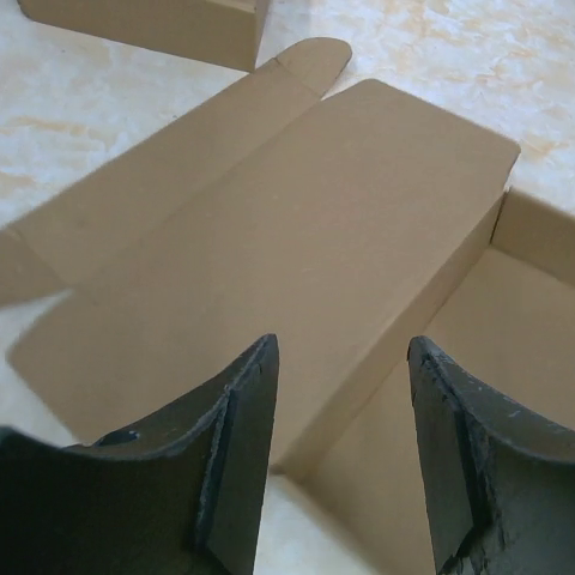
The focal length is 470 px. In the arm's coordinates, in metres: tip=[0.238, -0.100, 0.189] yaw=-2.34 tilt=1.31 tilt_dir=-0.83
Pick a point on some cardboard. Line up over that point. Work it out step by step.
Cardboard: at (59, 244)
Where the gripper would land: (304, 412)
Error right in the image ≈ -0.167 m
Error up in the image ≈ 0.112 m
Image right, in the arm's axes = (cos(yaw), sin(yaw)) = (cos(-2.34), sin(-2.34)) = (-0.696, -0.718)
Image up, in the arm's axes = (-sin(yaw), cos(yaw)) = (0.718, -0.696)
Move = error right × image right + error up × image up = -0.167 × (-0.696, -0.718) + 0.112 × (0.718, -0.696) = (0.197, 0.042) m
Goal = tip + move = (0.238, -0.100) + (0.197, 0.042) = (0.435, -0.058) m
Length of the move = √(0.197² + 0.042²) = 0.201 m
Already lined up (within 0.02 m)? 0.201 ≥ 0.02, so no
